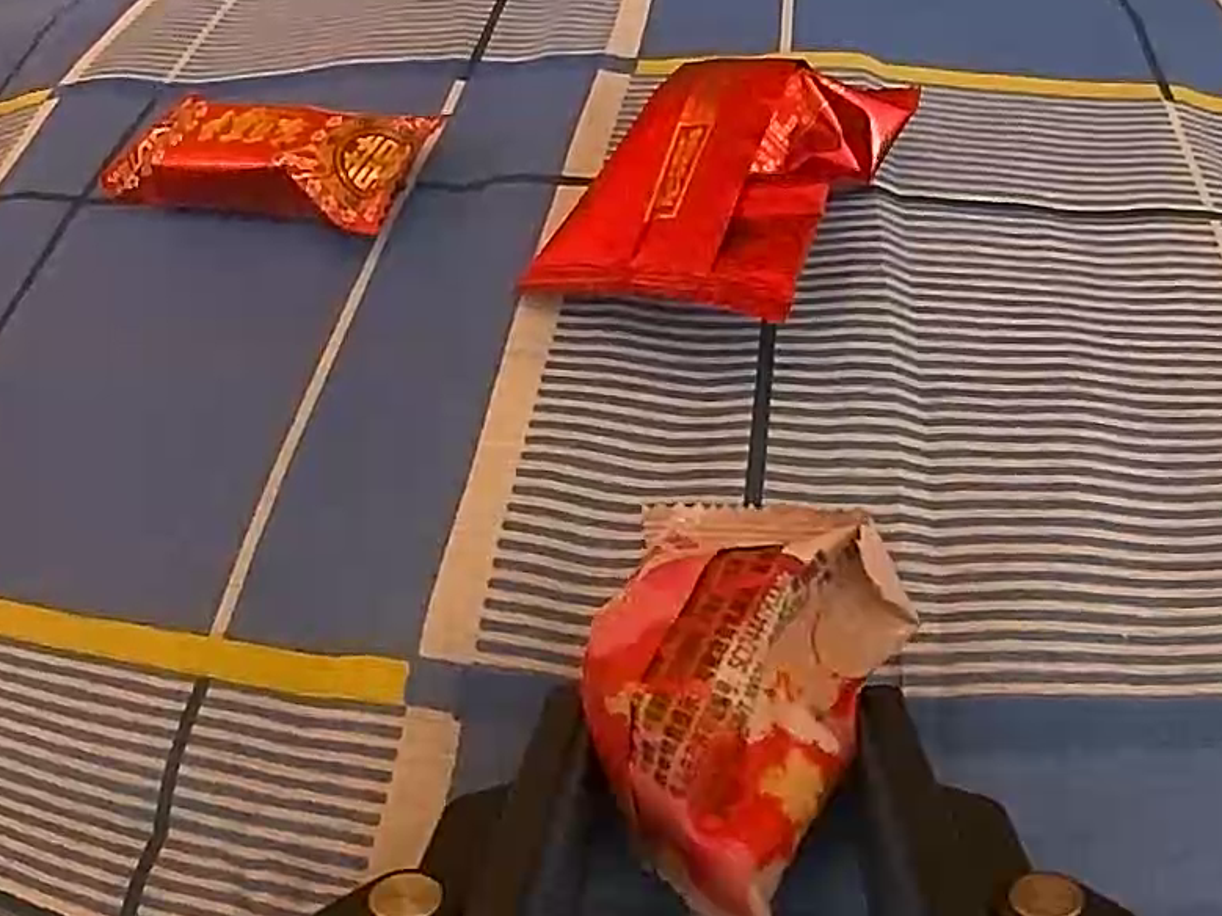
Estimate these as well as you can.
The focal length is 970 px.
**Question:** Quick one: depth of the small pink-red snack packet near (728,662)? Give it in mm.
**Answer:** 100 mm

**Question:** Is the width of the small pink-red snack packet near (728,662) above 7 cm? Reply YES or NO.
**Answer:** NO

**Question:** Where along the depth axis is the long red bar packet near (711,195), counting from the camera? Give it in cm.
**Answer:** 16.5 cm

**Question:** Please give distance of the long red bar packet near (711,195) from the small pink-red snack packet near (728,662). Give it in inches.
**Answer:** 3.7 in

